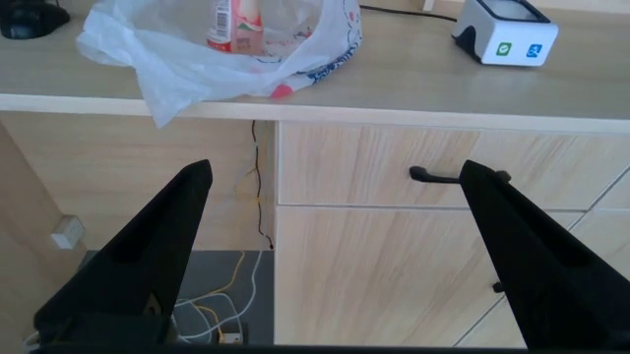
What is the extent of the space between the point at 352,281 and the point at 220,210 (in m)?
0.664

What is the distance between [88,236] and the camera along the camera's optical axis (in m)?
1.159

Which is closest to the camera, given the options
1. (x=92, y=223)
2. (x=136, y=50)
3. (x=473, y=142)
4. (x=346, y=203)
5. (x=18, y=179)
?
(x=136, y=50)

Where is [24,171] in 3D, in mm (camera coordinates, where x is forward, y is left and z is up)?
(893, 820, 36)

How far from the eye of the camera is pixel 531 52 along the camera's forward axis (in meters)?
0.428

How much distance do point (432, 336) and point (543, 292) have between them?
0.781 metres

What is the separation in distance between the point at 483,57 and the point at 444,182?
0.619 feet

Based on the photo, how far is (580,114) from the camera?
1.161 feet

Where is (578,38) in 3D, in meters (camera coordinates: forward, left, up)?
(0.577, -0.468, 0.261)

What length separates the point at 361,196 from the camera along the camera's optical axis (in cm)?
40.7

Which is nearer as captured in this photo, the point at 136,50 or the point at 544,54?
the point at 136,50

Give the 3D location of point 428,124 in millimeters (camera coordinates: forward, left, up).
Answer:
(335, -116, 62)

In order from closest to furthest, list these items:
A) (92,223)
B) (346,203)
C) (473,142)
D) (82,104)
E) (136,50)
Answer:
(136,50) → (82,104) → (473,142) → (346,203) → (92,223)

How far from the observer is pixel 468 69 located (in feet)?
1.388

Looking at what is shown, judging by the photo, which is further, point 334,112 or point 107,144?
point 107,144

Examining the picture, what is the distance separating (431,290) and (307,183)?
0.366 metres

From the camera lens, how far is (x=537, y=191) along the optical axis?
424 mm

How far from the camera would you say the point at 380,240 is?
0.477m

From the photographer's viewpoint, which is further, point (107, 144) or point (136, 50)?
point (107, 144)

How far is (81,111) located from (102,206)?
35.86 inches

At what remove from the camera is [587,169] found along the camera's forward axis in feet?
1.317

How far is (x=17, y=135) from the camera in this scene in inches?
33.59

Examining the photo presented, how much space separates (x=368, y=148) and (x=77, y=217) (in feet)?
3.737
